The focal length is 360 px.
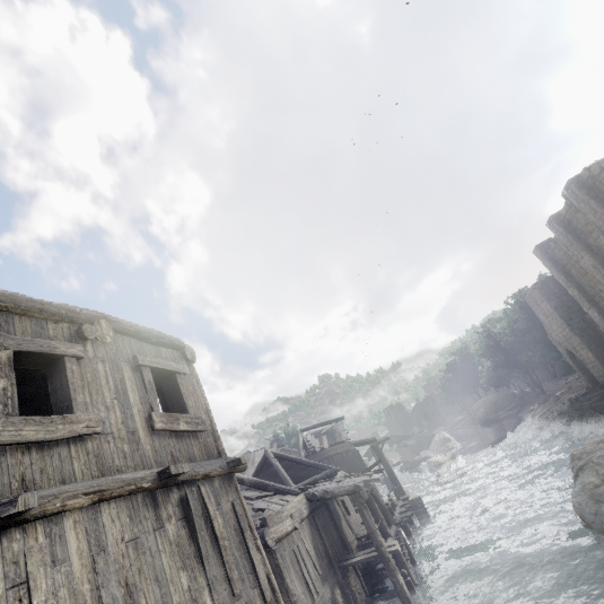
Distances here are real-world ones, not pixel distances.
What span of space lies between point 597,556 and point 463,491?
61.5 ft

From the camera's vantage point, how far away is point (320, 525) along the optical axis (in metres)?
15.0

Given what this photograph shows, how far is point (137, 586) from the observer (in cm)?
402

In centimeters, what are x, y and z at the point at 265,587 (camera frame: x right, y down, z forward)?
(-62, 481, 588)

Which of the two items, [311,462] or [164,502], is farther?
[311,462]

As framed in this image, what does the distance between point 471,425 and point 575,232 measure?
50.9 metres

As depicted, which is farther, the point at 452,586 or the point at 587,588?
the point at 452,586

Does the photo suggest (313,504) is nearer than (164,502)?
No

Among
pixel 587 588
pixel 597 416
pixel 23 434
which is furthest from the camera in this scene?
pixel 597 416

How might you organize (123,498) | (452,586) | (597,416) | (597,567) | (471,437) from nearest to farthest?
(123,498), (597,567), (452,586), (597,416), (471,437)

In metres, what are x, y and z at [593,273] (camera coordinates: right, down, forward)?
(19.24, -1.78, 25.19)

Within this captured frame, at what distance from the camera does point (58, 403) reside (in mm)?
4772

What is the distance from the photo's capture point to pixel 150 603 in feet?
13.3

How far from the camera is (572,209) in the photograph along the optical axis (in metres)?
23.2

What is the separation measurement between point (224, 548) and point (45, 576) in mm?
2851

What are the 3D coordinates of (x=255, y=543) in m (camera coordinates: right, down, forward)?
(-0.85, 4.36, 6.32)

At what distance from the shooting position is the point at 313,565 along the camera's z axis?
502 inches

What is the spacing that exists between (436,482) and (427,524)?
1501cm

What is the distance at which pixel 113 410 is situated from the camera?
526cm

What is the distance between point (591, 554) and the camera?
13.6 meters

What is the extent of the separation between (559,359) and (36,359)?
7516 cm

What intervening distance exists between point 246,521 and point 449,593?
13.8 metres

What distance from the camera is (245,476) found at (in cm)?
1620
